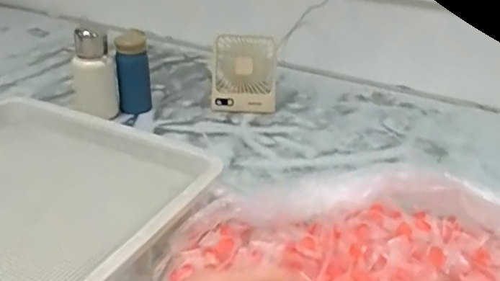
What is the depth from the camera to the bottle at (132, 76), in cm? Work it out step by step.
Opposite edges: (129, 29), (137, 114)
Actual size across the line of sight: about 17.9 cm
Apparent size = sqrt((137 - 129)^2 + (114 - 29)^2) = 85 px
Focal length: about 510 px
Distance from the camera = focal length * actual size / apparent size = 510 * 17.9 / 85 = 107.4 cm
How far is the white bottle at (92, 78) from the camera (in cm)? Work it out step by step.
Opposite edges: (91, 28), (97, 116)
Actual size across the line of sight: about 18.0 cm
Apparent size = sqrt((97 - 91)^2 + (116 - 28)^2) = 88 px
Distance from the camera = focal length * actual size / apparent size = 510 * 18.0 / 88 = 104.3 cm
